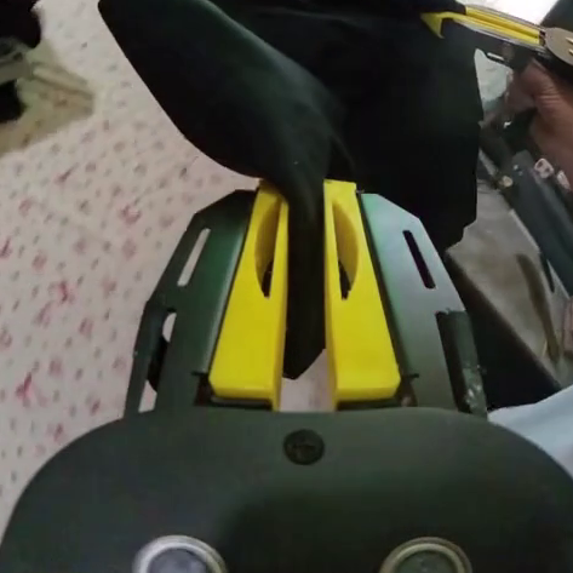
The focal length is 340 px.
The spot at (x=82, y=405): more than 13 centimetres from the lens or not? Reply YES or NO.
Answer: YES
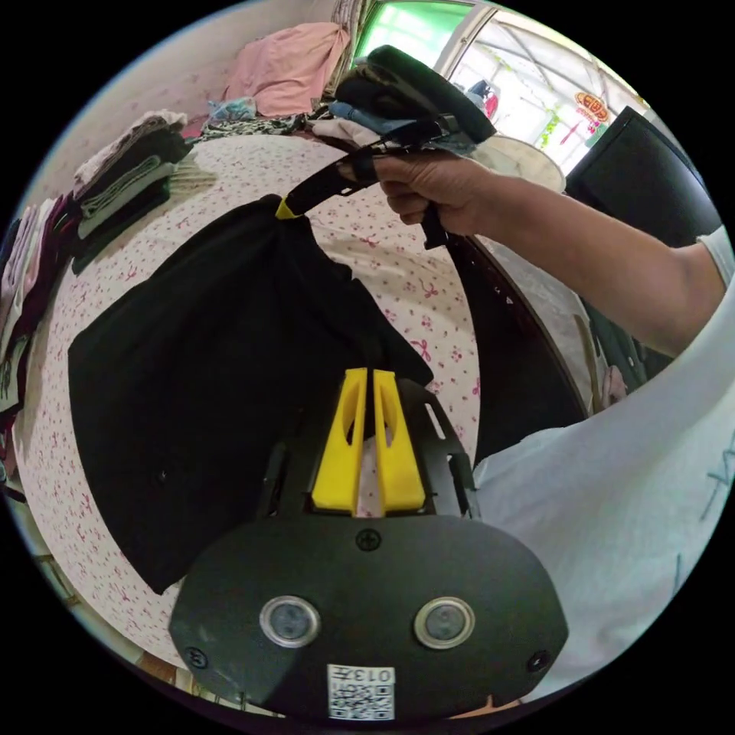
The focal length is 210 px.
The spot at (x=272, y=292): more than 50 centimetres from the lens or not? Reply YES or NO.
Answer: NO
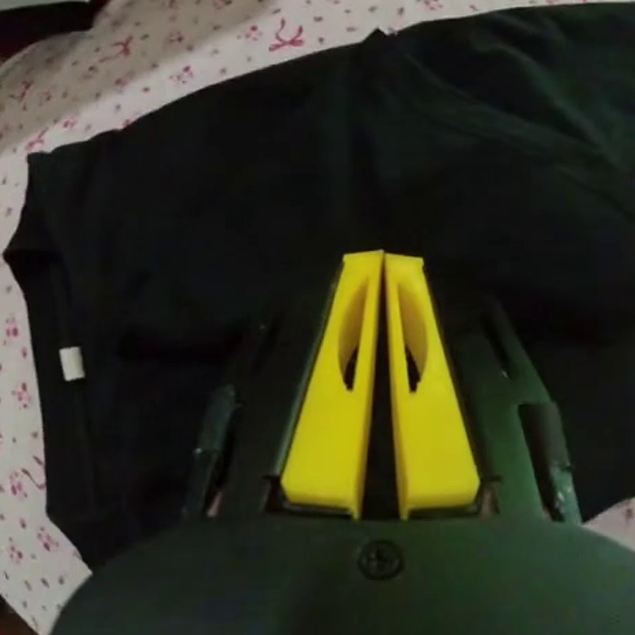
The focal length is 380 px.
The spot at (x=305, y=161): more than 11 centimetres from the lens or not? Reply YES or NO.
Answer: YES
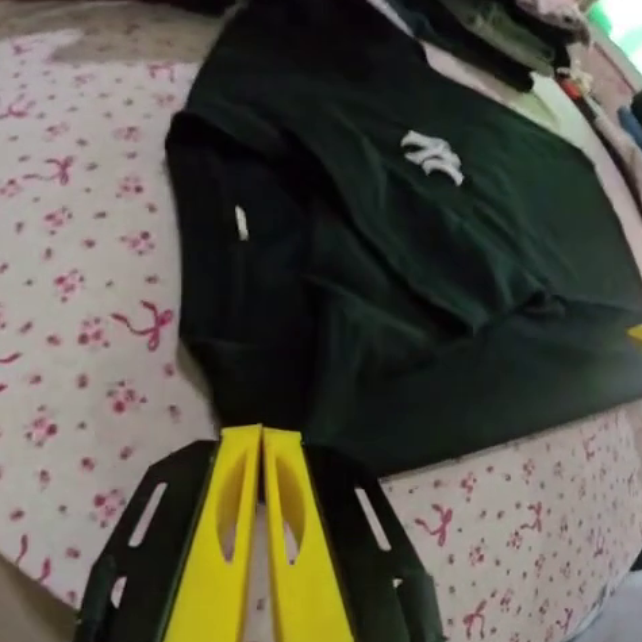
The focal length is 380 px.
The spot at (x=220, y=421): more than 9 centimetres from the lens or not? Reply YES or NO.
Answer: YES
